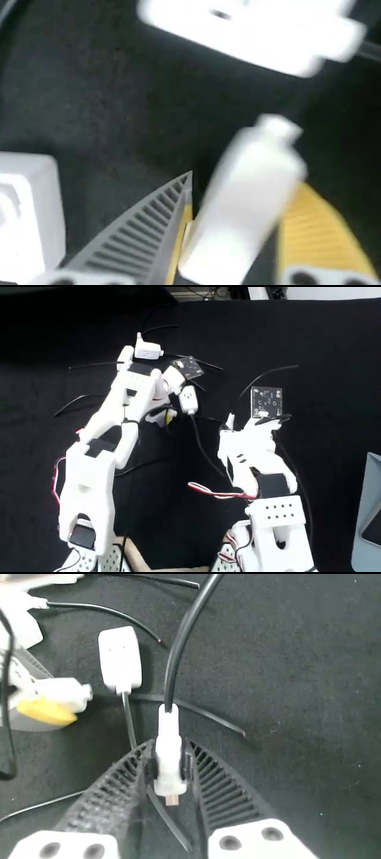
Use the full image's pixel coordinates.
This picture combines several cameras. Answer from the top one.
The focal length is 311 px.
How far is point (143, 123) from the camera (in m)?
0.12
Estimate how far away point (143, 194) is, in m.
0.13
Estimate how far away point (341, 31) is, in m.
0.10
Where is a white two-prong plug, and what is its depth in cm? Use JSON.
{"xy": [240, 226], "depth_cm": 9.9}
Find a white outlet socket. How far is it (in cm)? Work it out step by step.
Position in the image: (254, 15)
Edges: (147, 24), (362, 24)
Span in the image = 362 - 147 = 215 px
Physical span ≈ 7.0 cm
Depth = focal length · physical span / span in the image = 311 · 7.0 / 215 = 10.1 cm
